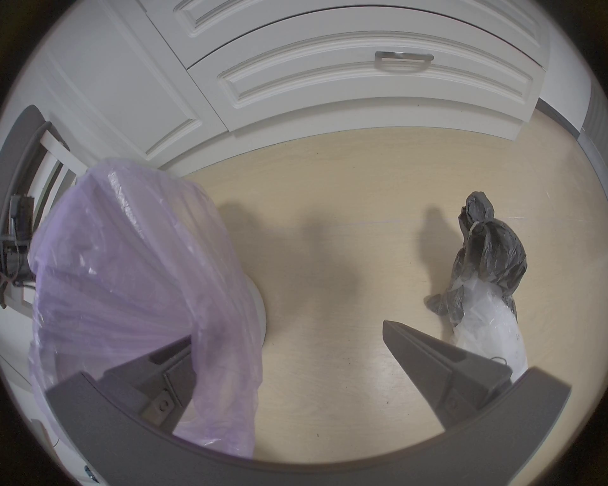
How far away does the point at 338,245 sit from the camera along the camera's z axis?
0.799ft

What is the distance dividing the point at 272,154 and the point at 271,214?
0.183 meters

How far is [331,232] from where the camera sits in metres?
0.255

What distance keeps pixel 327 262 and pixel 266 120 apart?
0.346 meters

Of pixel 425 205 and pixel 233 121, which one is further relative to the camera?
pixel 233 121

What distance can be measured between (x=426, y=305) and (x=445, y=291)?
0.031 m

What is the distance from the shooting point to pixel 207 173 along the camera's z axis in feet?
1.453

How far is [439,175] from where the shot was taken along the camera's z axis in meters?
0.235

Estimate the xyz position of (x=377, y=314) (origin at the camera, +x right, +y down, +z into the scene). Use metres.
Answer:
(0.095, 0.092, 0.191)

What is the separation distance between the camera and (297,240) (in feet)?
0.874

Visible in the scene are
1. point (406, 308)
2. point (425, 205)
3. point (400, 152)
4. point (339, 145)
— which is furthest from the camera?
point (339, 145)

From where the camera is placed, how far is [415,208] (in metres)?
0.228

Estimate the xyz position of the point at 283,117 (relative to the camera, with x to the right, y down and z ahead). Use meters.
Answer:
(-0.047, -0.284, 0.315)

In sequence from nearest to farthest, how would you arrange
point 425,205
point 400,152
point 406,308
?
point 406,308, point 425,205, point 400,152

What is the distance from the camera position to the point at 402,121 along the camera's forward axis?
0.286 m

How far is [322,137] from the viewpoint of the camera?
0.352m

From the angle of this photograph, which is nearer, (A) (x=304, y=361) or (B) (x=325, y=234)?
(A) (x=304, y=361)

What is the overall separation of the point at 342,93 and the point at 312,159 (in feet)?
0.497

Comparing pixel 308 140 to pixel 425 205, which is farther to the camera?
pixel 308 140

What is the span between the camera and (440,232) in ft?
0.664

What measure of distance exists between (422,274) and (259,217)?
11.41 inches

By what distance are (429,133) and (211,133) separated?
531 millimetres

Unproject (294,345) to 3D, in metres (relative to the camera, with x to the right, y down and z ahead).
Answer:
(-0.013, 0.143, 0.206)
